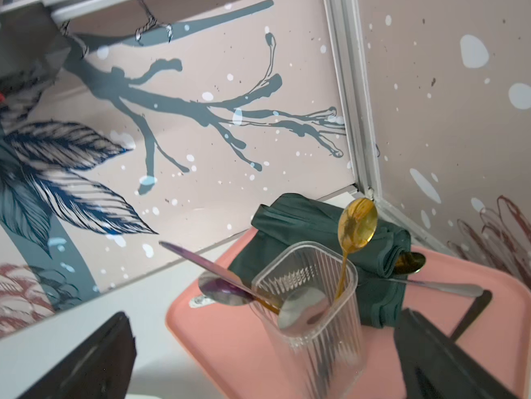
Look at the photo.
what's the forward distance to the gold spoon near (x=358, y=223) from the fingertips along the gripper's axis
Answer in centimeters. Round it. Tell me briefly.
Something like 14 cm.
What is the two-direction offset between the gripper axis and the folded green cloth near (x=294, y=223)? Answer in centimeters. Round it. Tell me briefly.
Go 5 cm to the right and 20 cm down.
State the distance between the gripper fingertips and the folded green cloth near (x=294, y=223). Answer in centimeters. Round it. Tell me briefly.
I estimate 38 cm.
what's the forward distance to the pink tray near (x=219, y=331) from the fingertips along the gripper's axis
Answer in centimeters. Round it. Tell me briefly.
About 17 cm, forward only.
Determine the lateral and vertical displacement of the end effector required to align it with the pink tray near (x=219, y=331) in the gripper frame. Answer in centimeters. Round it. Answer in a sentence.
6 cm to the left and 25 cm down should do it.
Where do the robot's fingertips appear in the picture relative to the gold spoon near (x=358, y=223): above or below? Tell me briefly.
The robot's fingertips appear below the gold spoon near (x=358, y=223) in the picture.
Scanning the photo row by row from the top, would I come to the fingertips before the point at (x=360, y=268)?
No.
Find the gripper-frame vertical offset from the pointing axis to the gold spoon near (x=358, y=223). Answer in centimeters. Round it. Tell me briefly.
Move the gripper 7 cm down.
